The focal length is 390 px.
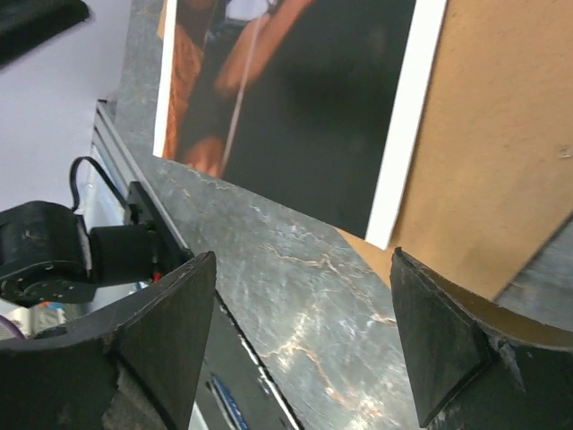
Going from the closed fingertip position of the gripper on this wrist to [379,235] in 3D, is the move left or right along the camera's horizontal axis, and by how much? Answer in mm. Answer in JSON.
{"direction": "right", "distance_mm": 41}

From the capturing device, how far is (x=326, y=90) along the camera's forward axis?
0.224m

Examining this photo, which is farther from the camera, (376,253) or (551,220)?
(376,253)

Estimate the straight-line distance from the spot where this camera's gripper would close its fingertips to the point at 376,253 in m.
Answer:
0.066

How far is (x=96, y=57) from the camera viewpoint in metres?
0.573

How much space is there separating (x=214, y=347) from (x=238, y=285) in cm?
7.3

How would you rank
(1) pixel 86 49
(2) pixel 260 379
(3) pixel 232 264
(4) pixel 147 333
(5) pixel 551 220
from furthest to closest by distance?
1. (1) pixel 86 49
2. (3) pixel 232 264
3. (2) pixel 260 379
4. (5) pixel 551 220
5. (4) pixel 147 333

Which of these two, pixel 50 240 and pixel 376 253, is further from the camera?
pixel 50 240

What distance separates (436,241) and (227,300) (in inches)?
8.06

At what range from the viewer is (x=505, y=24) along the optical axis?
14.6 centimetres

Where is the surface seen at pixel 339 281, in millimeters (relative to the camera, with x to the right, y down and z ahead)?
(32, 40, 228)

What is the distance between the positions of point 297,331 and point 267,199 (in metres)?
0.094

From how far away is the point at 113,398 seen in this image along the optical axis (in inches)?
2.79

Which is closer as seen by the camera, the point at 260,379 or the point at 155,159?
the point at 260,379

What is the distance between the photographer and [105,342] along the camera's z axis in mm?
69

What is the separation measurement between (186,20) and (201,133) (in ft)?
0.362

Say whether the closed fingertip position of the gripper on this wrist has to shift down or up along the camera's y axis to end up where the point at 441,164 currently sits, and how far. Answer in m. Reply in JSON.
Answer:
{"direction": "up", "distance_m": 0.040}

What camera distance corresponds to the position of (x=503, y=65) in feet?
0.484

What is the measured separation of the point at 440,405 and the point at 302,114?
188mm

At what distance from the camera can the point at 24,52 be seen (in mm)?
259

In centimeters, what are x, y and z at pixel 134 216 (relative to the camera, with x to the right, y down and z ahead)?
(-17.7, 0.2, 46.3)

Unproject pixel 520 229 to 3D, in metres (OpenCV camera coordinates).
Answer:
(0.092, 0.006, 0.146)

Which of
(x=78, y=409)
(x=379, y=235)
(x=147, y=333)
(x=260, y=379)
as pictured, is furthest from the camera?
(x=260, y=379)

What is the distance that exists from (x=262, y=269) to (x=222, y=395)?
0.130m

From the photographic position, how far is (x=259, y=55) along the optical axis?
0.901 feet

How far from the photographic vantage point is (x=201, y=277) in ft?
0.418

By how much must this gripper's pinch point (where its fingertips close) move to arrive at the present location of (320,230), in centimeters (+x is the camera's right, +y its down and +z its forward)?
(1.5, -0.8, 9.0)
